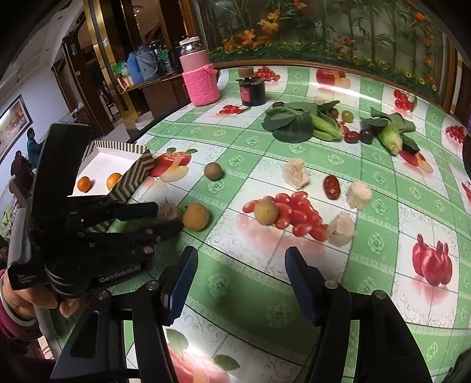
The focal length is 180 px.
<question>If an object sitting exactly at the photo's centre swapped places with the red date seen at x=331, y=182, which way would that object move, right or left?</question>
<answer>right</answer>
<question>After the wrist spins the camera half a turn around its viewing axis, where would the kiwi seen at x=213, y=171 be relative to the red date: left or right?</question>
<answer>right</answer>
